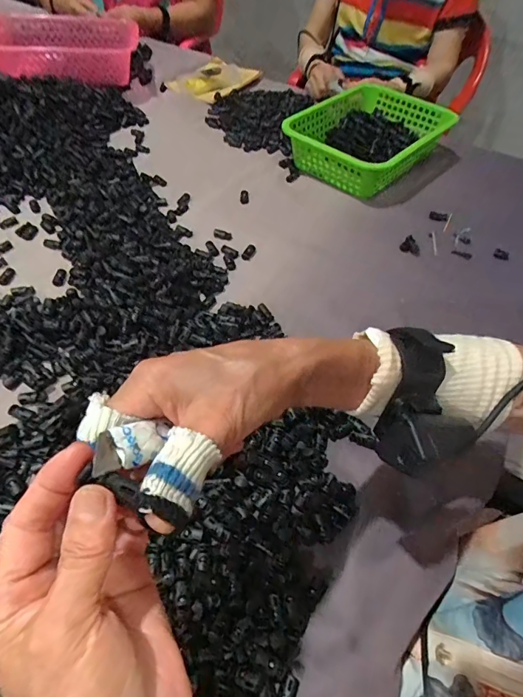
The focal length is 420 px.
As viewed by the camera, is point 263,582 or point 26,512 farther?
point 263,582

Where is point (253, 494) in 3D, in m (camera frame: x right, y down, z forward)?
(-0.007, 0.141, 0.402)

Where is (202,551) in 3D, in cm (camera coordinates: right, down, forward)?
(-5.1, 17.4, 35.9)

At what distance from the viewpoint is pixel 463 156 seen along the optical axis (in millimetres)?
835

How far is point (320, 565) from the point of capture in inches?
14.71

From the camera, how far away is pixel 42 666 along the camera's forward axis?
14.4 cm

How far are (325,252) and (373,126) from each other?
0.35 m

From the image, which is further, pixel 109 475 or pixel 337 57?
pixel 337 57

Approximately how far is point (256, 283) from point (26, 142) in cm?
51.0

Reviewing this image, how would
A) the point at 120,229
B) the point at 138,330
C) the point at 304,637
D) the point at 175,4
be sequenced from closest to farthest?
the point at 304,637, the point at 138,330, the point at 120,229, the point at 175,4

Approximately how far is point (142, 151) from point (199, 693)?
0.85 meters

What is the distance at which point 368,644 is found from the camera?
12.40 inches

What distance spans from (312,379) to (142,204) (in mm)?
540

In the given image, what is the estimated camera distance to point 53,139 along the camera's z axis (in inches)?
29.63

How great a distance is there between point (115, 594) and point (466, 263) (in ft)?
2.14

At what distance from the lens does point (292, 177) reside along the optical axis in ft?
2.48

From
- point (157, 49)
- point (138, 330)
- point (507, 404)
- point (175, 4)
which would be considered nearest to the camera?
point (507, 404)

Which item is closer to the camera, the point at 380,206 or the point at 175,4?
the point at 380,206

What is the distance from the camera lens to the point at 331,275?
0.62 m

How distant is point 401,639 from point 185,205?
638mm

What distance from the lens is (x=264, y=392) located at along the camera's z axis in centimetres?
20.9

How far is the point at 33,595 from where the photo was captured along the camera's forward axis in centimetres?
16.8

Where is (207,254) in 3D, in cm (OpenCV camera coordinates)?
(-8.1, -14.0, 62.2)
